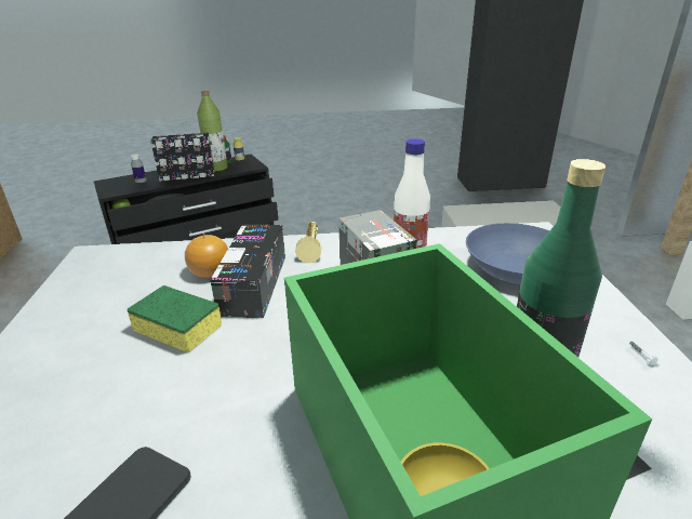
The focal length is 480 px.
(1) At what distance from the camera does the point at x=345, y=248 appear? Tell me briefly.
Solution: Maybe 661 millimeters.
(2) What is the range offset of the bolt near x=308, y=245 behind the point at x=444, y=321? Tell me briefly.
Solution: It's 277 millimeters deeper.
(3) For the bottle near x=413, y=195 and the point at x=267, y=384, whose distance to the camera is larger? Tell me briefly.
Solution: It would be the bottle near x=413, y=195.
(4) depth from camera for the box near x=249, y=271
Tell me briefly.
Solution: Somewhere near 745 millimeters.
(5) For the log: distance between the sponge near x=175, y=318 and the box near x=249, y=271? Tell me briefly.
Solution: That's roughly 126 millimeters.
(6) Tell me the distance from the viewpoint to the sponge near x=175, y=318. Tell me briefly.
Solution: About 694 millimeters from the camera.
